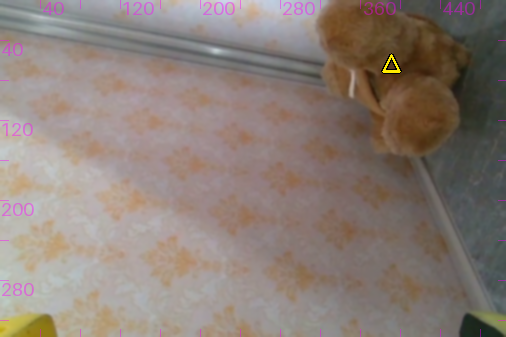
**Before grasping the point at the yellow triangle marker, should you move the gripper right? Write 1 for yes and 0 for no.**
1

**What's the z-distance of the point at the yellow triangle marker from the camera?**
approx. 40.4cm

